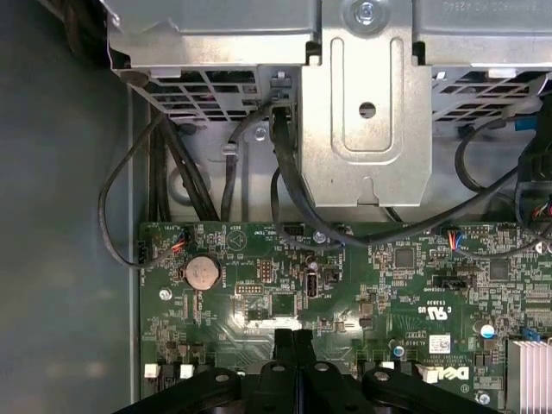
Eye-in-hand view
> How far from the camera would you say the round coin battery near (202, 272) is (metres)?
The round coin battery near (202, 272) sits about 0.203 metres away.
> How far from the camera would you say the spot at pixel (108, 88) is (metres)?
The spot at pixel (108, 88) sits about 0.175 metres away.
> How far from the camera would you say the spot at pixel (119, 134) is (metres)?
The spot at pixel (119, 134) sits about 0.188 metres away.
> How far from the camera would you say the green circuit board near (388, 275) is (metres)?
The green circuit board near (388, 275) sits about 0.208 metres away.
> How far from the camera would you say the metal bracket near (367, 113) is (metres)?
The metal bracket near (367, 113) sits about 0.127 metres away.
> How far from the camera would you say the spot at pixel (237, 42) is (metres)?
The spot at pixel (237, 42) sits about 0.128 metres away.
